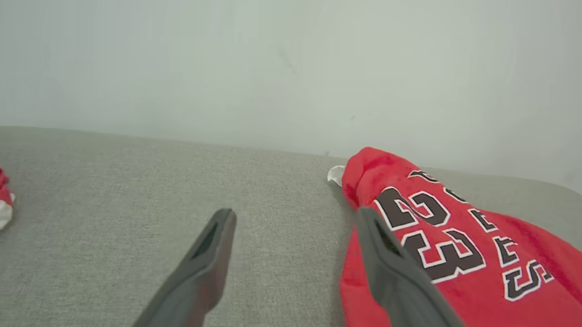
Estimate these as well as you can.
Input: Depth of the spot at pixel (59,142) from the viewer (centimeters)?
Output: 31 centimeters
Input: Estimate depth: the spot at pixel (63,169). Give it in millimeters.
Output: 270 millimeters
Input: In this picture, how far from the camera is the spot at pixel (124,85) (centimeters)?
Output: 49 centimeters
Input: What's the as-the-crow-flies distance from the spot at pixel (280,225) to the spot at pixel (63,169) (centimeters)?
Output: 20 centimeters
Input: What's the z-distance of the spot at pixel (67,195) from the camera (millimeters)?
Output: 243 millimeters
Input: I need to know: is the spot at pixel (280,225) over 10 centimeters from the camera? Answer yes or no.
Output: yes
